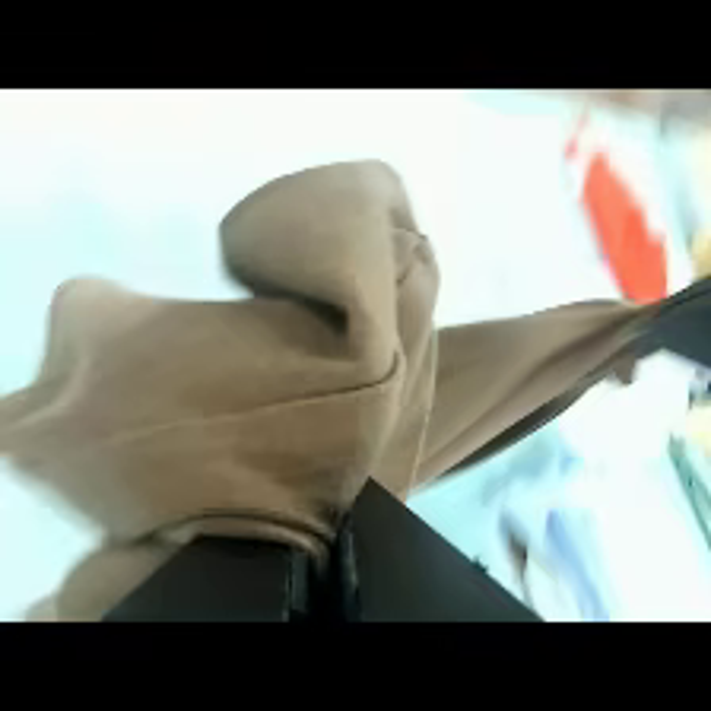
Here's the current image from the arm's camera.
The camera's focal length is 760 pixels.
[INFO] closer to camera (point (550, 588) vs point (623, 420)): point (550, 588)
[INFO] more distant of point (690, 572) / point (49, 284): point (690, 572)
[INFO] distance from camera to point (601, 518): 837 millimeters
[INFO] closer to viewer point (150, 284) vs point (674, 591): point (150, 284)
[INFO] estimated 3D distance, point (150, 284) to point (49, 284): 74 millimeters
[INFO] est. distance point (674, 591) to point (601, 518): 154 millimeters
